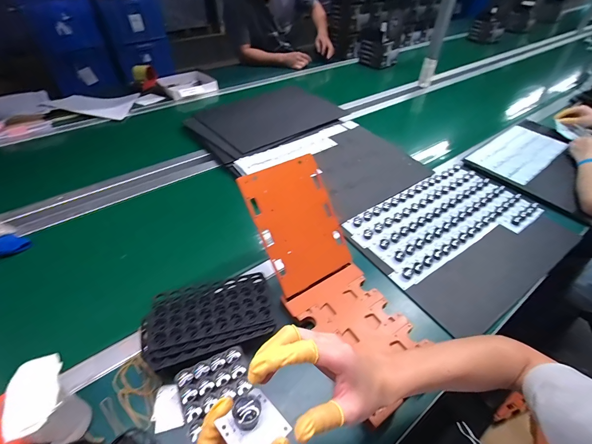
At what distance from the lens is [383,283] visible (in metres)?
0.628

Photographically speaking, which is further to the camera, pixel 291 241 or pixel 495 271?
pixel 495 271

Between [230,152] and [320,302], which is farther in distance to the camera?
[230,152]

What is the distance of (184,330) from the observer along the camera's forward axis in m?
0.473

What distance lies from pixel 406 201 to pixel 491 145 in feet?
1.483

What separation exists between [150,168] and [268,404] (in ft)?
2.783

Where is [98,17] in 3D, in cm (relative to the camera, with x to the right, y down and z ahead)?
(-119.2, -123.2, 179.0)

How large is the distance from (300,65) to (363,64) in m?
0.351

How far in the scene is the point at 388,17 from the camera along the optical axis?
1.414m

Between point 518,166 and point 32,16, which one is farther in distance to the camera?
point 32,16

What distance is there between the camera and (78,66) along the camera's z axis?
1868 mm

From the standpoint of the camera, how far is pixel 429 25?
1682 millimetres

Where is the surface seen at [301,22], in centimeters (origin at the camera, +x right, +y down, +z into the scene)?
(2.9, -111.5, 166.0)

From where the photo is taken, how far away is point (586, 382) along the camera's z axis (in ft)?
1.054

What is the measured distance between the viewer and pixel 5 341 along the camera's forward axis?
1.763 feet

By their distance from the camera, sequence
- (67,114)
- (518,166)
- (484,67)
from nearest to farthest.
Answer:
(518,166)
(67,114)
(484,67)

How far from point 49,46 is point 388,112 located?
202.7 centimetres

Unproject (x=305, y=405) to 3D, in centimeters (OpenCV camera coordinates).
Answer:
(1.4, 29.0, 47.0)

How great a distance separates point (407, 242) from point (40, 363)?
2.236 feet

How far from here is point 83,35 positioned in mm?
1775

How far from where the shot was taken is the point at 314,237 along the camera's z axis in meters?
0.578

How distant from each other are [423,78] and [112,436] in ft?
5.093

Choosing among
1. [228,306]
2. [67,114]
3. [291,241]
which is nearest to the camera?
[228,306]
